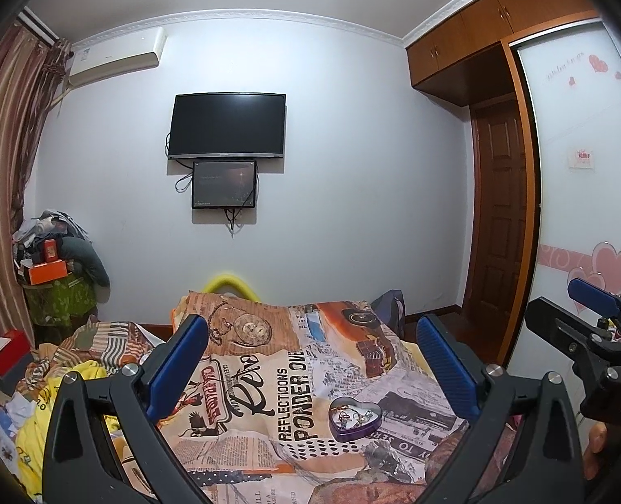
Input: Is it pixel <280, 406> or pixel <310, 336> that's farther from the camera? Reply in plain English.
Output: Pixel <310, 336> lies farther out.
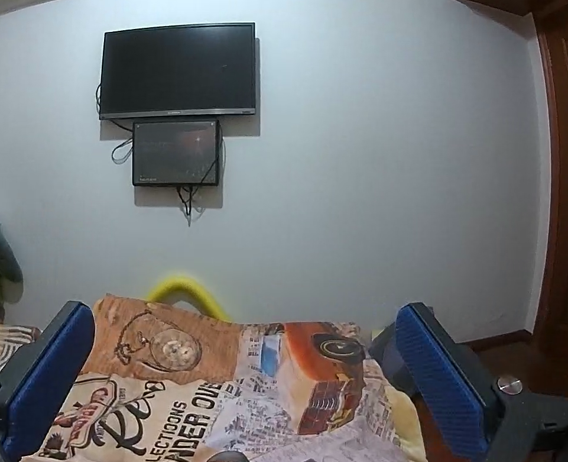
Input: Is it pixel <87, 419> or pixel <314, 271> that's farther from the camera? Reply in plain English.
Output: Pixel <314, 271> lies farther out.
